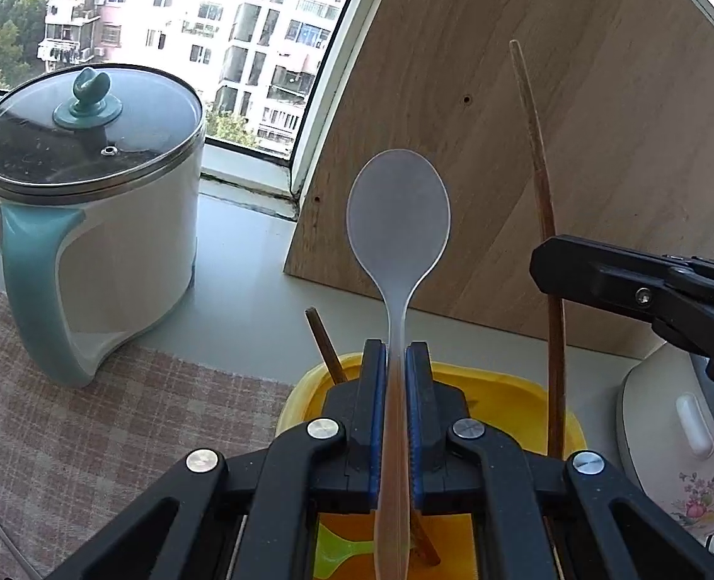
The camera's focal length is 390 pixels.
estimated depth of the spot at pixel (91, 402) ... 21.9cm
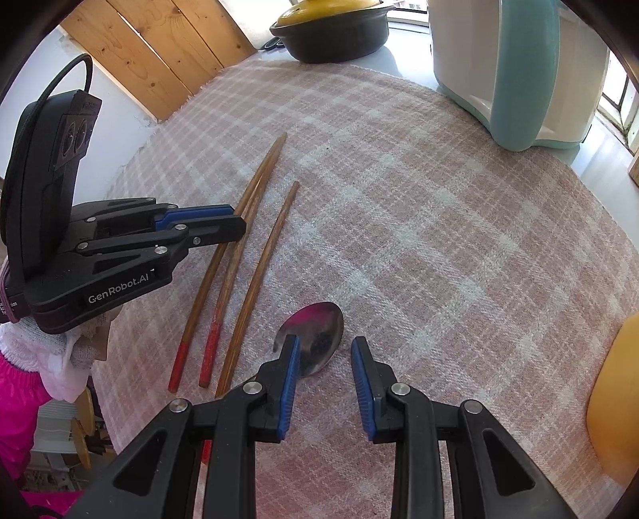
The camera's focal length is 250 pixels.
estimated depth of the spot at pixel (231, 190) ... 19.7cm
